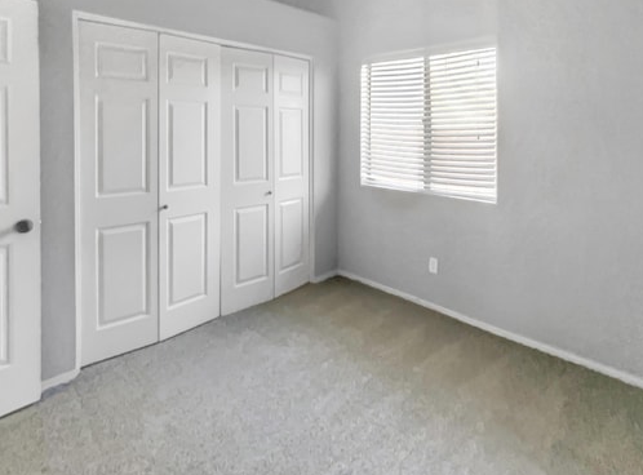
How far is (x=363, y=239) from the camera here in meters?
4.31

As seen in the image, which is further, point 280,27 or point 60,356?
point 280,27

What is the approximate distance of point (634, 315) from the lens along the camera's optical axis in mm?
2633

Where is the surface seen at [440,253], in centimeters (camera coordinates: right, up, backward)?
(94, -13, -365)

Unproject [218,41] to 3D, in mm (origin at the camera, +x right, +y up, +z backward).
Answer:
(-727, 1391, -3295)

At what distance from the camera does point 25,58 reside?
2258 millimetres

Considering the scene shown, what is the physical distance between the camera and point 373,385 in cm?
265

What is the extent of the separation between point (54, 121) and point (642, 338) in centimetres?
347

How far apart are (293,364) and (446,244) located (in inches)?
60.4

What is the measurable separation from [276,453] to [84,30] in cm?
247

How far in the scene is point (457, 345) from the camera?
3146 mm

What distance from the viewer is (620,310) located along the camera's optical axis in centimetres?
269

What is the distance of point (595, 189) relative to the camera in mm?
2723

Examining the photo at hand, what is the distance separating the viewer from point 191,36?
123 inches

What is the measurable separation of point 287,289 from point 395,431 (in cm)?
207

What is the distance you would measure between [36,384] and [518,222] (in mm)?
3015

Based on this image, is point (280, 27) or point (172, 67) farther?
point (280, 27)

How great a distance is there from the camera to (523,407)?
2.42 metres

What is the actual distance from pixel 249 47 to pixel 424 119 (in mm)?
1454

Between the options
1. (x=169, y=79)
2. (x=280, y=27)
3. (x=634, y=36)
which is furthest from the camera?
(x=280, y=27)

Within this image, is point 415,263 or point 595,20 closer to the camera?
point 595,20

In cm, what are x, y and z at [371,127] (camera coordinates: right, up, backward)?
(45, 99, -414)

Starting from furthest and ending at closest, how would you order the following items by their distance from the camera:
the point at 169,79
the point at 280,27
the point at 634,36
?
the point at 280,27 → the point at 169,79 → the point at 634,36
